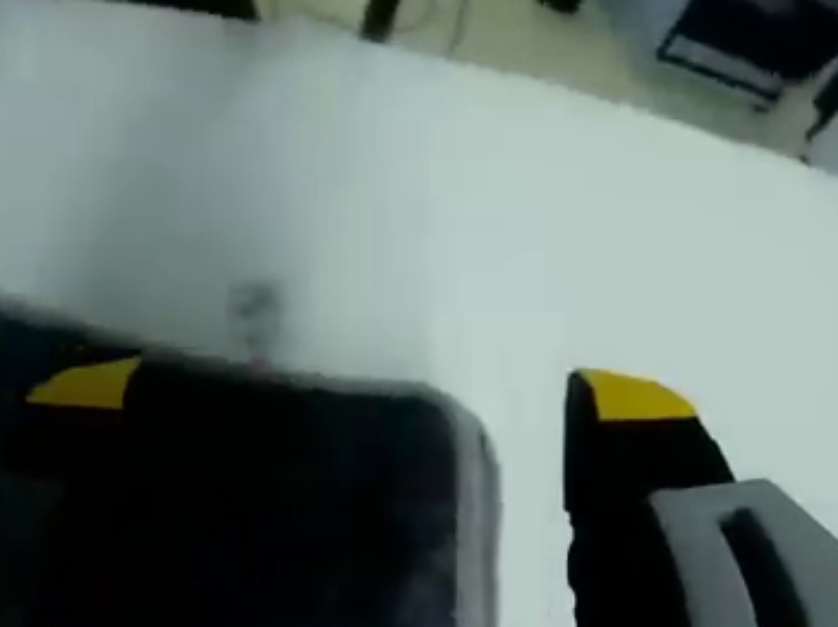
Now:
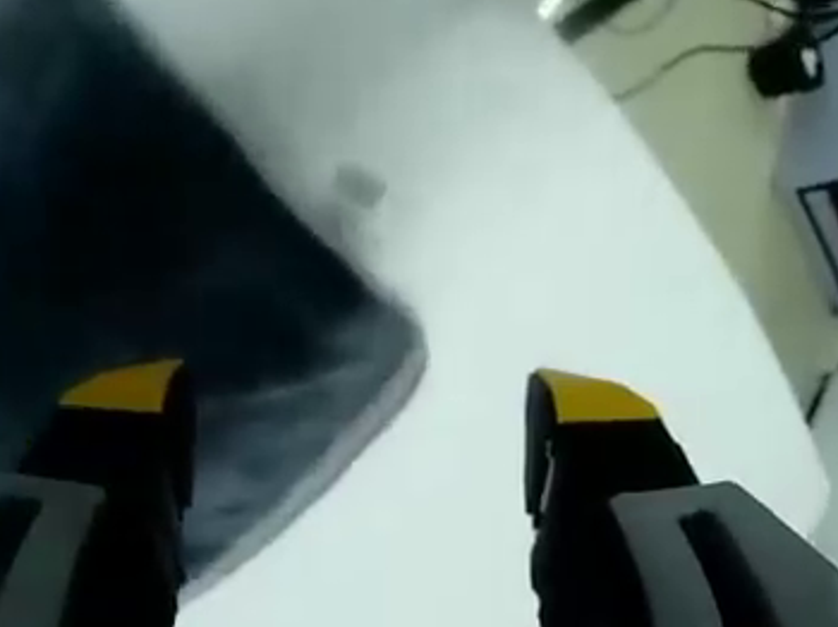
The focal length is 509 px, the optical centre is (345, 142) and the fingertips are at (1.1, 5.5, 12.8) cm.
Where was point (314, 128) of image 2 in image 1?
[181, 273]
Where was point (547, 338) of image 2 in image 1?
[563, 305]
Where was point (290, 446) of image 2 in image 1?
[417, 612]
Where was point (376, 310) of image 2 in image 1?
[365, 409]
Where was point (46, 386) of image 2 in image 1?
out of view
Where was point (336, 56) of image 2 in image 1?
[158, 190]
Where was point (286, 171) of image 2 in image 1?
[174, 334]
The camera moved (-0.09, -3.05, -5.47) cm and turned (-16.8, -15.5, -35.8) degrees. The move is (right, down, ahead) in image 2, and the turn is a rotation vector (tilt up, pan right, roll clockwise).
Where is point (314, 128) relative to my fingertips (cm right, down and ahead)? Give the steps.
Same point in image 1: (181, 273)
Lens distortion: small
Without the rotation = (181, 273) rotated by (16.8, 15.5, 35.8) degrees = (319, 54)
Parallax in y = 54 - 128 = -74 px
Pixels from centre = 54 - 142 = -88 px
Depth = (focal length × move down - pixels from centre × move ahead) / parallax = (509 × (-3.05) - (-88) × (-5.47)) / (-74) = (-1552.45 - 481.36) / (-74) = -2033.81 / (-74) = 27.5 cm
Right of the camera = (x - centre x) × depth / focal length = (314 - 345) × 27.5 / 509 = -1.7 cm
Down from the camera = (y - centre y) × depth / focal length = (128 - 142) × 27.5 / 509 = -0.8 cm
From the fingertips = (right, down, depth) - fingertips = (-1.7, -0.8, 27.5) - (1.1, 5.5, 12.8) = (-2.8, -6.3, 14.7) cm
Between the fingers? no
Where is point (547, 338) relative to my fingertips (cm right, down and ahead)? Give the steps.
Same point in image 1: (563, 305)
Lens distortion: too large to triangulate
Depth by eye ≈ 28.4 cm
Right of the camera ≈ 12.6 cm
Down from the camera ≈ 12.3 cm
From the fingertips = (right, down, depth) - fingertips = (12.6, 12.3, 28.4) - (1.1, 5.5, 12.8) = (11.5, 6.8, 15.6) cm
Between the fingers? no
